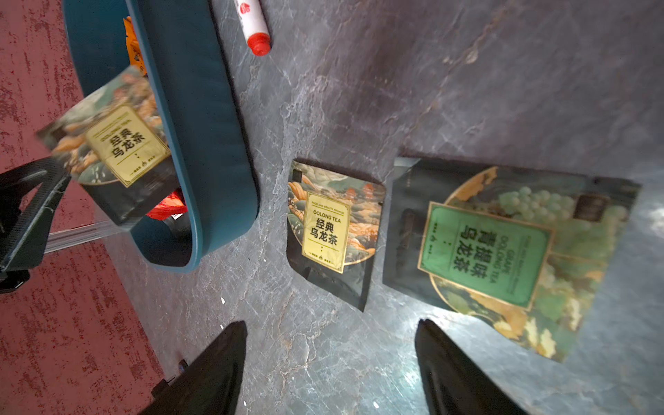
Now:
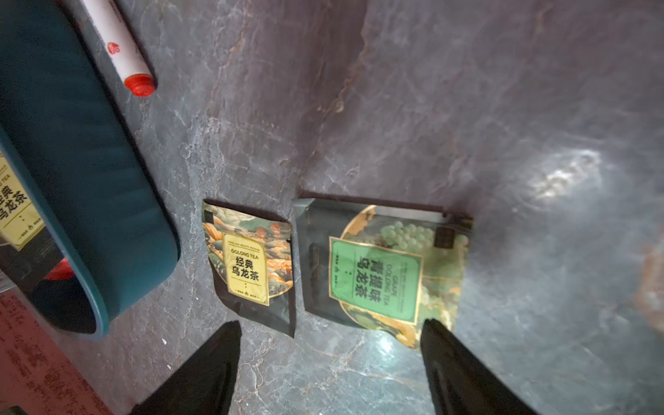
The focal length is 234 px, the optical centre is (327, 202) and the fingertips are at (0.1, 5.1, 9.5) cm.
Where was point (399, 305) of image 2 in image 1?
[511, 285]
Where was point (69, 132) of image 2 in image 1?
[195, 81]
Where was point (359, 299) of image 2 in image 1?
[456, 273]
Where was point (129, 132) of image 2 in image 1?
[235, 94]
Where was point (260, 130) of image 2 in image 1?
[371, 87]
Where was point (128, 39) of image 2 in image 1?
[256, 2]
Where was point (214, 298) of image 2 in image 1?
[283, 261]
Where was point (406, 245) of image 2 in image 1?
[532, 215]
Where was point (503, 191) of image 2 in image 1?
out of view
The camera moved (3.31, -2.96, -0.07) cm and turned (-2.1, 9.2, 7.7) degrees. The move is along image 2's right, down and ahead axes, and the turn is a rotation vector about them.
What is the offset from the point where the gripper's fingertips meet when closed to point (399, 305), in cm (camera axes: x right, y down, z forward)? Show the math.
Same point in image 1: (511, 285)
Lens distortion: small
Corrected for the turn = (511, 285) rotated by (2.1, -9.2, -7.7) degrees = (463, 247)
Disparity in x = 463 − 399 = 64 px
Pixels from centre = 463 − 327 = 136 px
Depth = (focal length × move right − pixels from centre × move ahead) ÷ disparity = (234 × 3.31 − 136 × (-0.07)) ÷ 64 = (774.54 − (-9.52)) ÷ 64 = 784.06 ÷ 64 = 12.3 cm
Right of the camera ≈ 3.8 cm
Down from the camera ≈ 5.1 cm
Offset = (right, down, depth) − fingertips = (3.8, 5.1, 12.3) − (0.1, 5.1, 9.5) = (3.7, 0.0, 2.8) cm
Would the fingertips close on that exact spot? no
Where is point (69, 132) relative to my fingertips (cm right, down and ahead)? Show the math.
Same point in image 1: (195, 81)
Lens distortion: small, but non-square pixels can throw off triangulation
Depth ≈ 14.5 cm
Right of the camera ≈ -16.1 cm
Down from the camera ≈ -4.1 cm
Offset = (right, down, depth) − fingertips = (-16.1, -4.1, 14.5) − (0.1, 5.1, 9.5) = (-16.2, -9.2, 5.0) cm
Would the fingertips close on that exact spot? no
